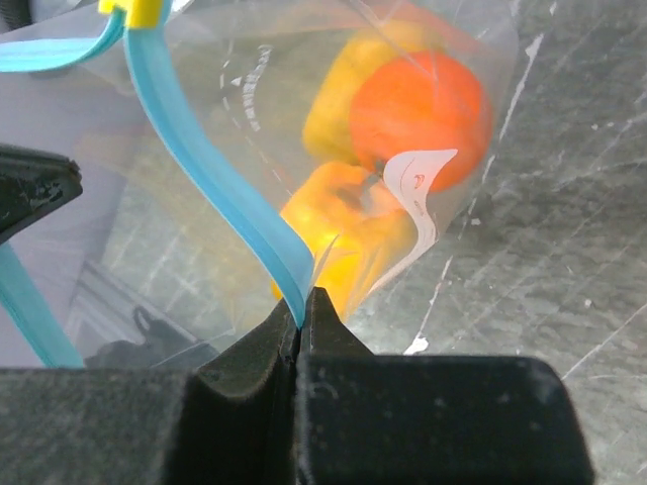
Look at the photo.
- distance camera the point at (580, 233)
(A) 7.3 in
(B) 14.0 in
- B
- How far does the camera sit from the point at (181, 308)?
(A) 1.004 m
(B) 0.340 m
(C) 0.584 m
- C
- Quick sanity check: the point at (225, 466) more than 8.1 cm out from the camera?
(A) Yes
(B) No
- B
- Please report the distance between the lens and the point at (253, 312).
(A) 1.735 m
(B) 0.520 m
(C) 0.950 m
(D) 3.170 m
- B
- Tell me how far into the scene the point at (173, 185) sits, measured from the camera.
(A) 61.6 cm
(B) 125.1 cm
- A
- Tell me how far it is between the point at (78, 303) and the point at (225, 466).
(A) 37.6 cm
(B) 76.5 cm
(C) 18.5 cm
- B
